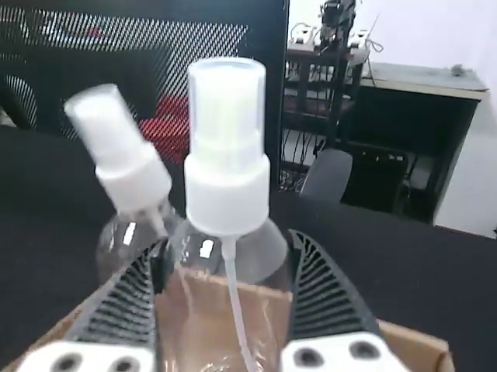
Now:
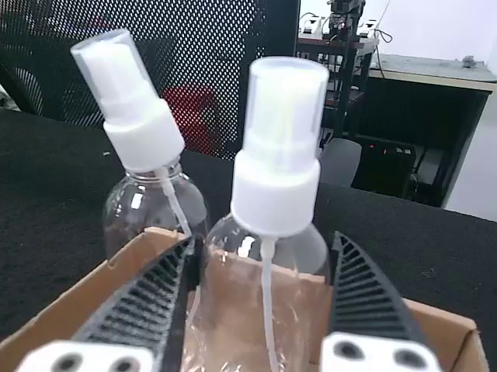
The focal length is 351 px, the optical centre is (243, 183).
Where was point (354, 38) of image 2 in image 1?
[345, 50]
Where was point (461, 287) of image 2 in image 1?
[440, 301]
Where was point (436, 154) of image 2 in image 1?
[427, 161]
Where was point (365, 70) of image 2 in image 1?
[356, 80]
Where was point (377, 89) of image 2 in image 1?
[368, 98]
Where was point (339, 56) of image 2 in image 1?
[331, 67]
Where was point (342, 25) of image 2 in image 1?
[333, 37]
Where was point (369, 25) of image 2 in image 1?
[360, 36]
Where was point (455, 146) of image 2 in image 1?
[446, 153]
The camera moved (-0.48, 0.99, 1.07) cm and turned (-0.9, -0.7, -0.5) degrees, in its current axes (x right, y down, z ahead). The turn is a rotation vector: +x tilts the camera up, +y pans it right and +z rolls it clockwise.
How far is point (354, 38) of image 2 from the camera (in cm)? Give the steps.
Match in image 1: (345, 50)
Lens distortion: small
With the camera's turn undone = (345, 50) rotated by (0.9, 0.7, 0.5) degrees = (352, 44)
Disparity in y = 44 - 38 = 6 px, too small to triangulate
Estimated depth ~ 104.9 cm
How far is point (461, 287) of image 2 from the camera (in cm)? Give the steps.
Match in image 1: (440, 301)
Lens distortion: small
With the camera's turn undone = (440, 301) rotated by (0.9, 0.7, 0.5) degrees = (444, 297)
Disparity in x = 444 - 461 = -17 px
Pixels from centre = 444 - 243 = 201 px
Depth = (focal length * move right - pixels from centre * move ahead) / disparity = (351 * (-0.48) - 201 * 1.07) / (-17) = (-168.48 - 215.07) / (-17) = -383.55 / (-17) = 22.6 cm
